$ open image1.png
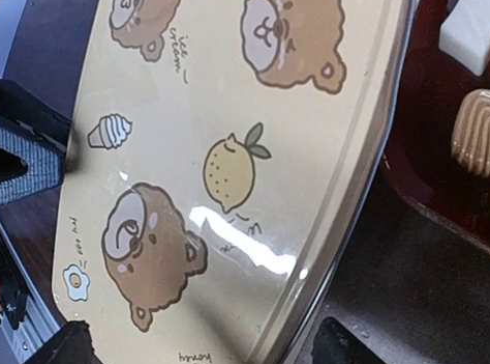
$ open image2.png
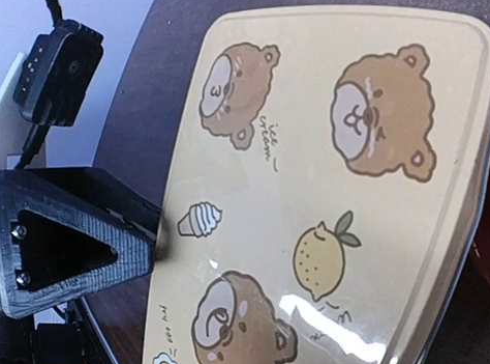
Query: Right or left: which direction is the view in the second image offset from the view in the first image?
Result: left
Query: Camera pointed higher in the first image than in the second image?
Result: no
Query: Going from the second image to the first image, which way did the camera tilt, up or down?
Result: down
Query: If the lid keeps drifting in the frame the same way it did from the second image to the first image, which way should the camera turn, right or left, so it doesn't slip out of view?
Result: left
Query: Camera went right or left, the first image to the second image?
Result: left
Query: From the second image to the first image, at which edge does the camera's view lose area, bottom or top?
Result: top
